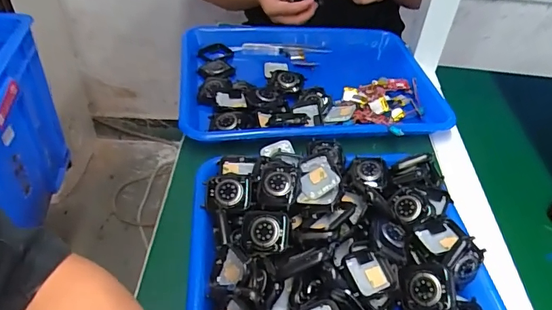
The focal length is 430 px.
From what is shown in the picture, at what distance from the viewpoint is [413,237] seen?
372 millimetres

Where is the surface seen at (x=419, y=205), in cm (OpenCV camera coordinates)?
(13.0, 4.6, 38.4)

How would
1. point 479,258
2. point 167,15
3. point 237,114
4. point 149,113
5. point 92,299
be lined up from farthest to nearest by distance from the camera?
point 149,113
point 167,15
point 237,114
point 479,258
point 92,299

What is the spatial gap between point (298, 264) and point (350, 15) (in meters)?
0.59

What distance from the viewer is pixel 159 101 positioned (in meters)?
1.44

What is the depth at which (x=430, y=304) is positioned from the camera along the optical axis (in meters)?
0.33

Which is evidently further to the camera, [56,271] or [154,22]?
[154,22]

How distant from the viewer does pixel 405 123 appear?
1.692ft

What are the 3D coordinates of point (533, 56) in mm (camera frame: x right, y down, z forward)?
(762, -291, 1240)

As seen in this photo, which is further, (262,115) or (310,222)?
(262,115)

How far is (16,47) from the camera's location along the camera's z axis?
729mm

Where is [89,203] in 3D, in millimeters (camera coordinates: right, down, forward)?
(-538, 142, 1293)

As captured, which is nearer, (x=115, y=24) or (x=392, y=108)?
(x=392, y=108)

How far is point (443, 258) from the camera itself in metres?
0.34

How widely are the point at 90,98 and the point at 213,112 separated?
109.4 centimetres

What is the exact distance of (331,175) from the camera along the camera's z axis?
383 millimetres

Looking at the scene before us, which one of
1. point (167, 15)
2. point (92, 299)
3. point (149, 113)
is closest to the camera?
point (92, 299)

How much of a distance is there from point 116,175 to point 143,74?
32.8 cm

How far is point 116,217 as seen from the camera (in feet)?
4.16

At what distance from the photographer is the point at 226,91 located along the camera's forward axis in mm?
540

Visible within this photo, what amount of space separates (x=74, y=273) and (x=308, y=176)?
20.4cm

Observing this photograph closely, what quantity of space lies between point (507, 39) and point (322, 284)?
1.18 meters

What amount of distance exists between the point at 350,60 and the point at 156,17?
0.69 meters
